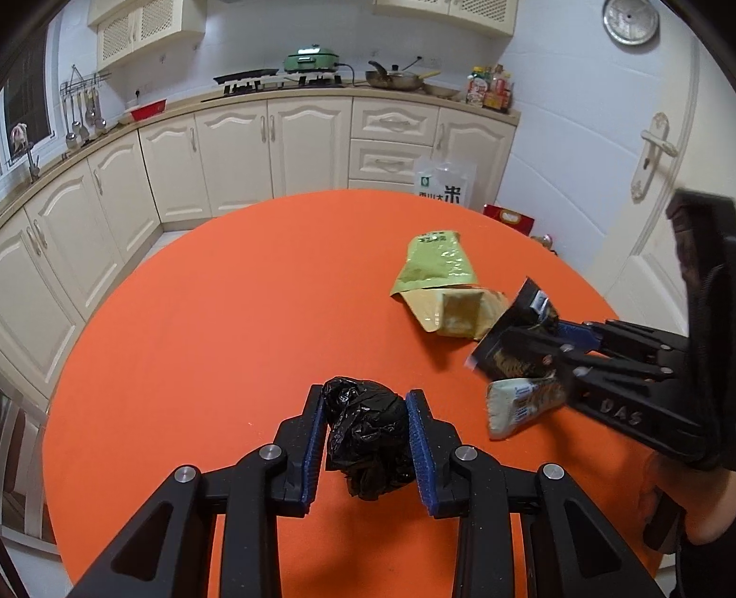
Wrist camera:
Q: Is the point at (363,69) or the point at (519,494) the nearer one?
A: The point at (519,494)
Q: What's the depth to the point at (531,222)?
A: 119.7 centimetres
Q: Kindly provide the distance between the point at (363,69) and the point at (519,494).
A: 187.3 centimetres
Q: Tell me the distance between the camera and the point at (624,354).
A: 12.8 centimetres
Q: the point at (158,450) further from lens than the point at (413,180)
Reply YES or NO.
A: NO
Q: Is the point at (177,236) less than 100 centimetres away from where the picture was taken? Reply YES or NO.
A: NO
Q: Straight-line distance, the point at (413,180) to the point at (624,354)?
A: 154.9 centimetres
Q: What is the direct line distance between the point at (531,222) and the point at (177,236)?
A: 198.4 centimetres
